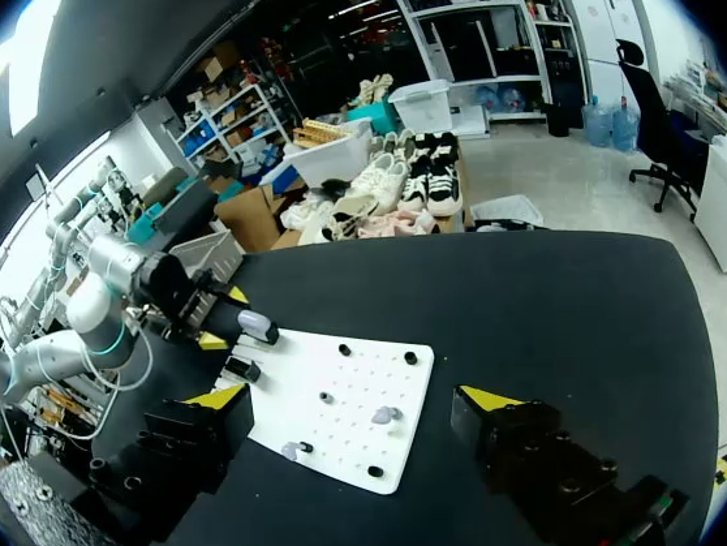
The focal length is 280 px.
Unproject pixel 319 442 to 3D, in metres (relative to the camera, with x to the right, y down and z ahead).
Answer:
(-0.044, 0.174, 0.242)

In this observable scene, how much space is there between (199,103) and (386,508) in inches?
182.78

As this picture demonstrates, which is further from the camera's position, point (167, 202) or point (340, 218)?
point (167, 202)

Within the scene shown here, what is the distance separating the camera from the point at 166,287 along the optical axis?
314 mm

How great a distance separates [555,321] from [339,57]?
3.825m

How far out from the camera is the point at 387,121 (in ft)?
4.181

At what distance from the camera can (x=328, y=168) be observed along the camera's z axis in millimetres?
1241

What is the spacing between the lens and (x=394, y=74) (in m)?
2.704

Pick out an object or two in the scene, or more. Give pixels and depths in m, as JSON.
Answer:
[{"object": "board", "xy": [348, 405], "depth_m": 0.263}]

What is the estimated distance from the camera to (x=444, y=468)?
0.627 feet

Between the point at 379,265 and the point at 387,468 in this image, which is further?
the point at 379,265

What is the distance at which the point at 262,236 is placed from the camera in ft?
5.503

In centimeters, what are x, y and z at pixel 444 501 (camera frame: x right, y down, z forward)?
(7.3, 19.5, 16.8)

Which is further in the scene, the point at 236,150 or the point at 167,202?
the point at 236,150

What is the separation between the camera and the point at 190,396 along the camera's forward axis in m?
0.360

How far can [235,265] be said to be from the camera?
1.907ft

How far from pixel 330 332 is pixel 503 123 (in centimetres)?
318.4

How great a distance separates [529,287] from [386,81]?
61.11 inches
